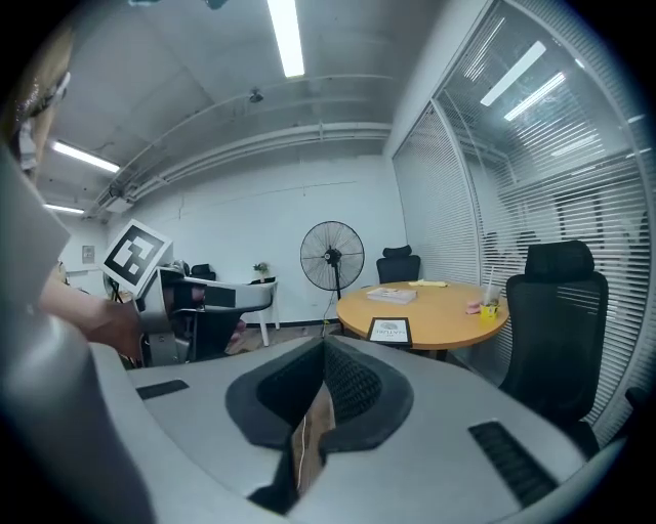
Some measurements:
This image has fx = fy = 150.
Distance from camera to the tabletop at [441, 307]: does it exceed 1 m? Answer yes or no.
no
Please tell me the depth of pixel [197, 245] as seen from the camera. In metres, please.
2.300 m
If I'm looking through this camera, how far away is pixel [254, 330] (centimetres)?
218.7 cm
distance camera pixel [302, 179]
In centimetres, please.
227.2 cm
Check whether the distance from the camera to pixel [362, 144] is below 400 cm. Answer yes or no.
yes
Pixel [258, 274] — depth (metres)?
2.193 m
